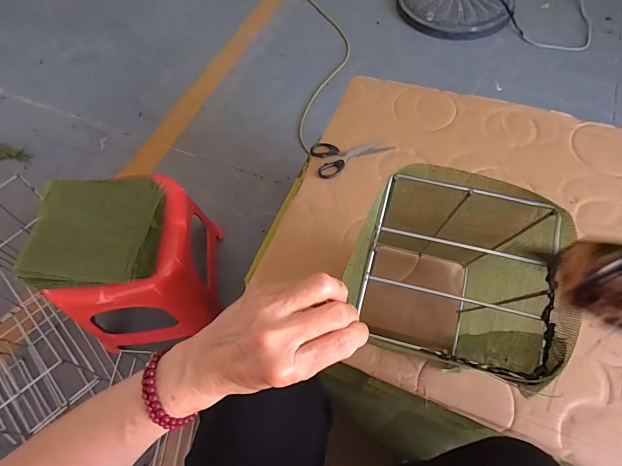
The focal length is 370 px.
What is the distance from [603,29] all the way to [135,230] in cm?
171.0

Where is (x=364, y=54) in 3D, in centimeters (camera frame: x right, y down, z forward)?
(19.1, -63.1, 131.1)

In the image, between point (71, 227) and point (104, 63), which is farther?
point (104, 63)

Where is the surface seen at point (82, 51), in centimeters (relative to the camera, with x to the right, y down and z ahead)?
(-85.9, -68.2, 139.3)

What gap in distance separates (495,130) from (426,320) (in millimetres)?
388

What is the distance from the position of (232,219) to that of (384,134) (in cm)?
49.5

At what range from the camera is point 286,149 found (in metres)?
1.123

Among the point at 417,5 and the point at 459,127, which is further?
the point at 417,5

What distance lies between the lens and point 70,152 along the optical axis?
1169 millimetres

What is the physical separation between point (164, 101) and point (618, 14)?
66.47 inches

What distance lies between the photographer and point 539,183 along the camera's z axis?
0.621 meters

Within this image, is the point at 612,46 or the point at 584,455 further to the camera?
the point at 612,46

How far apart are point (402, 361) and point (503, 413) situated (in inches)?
5.32

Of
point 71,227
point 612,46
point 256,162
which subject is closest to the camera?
point 71,227

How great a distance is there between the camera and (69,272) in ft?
2.004

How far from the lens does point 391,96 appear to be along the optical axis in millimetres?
740

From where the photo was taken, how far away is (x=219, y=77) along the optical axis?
1.282 metres

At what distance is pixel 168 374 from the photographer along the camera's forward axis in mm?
280

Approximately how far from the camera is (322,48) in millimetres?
1336

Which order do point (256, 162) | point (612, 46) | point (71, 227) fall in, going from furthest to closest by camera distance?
point (612, 46), point (256, 162), point (71, 227)

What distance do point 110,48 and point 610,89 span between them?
173.0 cm

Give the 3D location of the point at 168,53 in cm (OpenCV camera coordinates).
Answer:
(-52.5, -65.9, 135.9)

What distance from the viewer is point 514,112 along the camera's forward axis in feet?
2.279
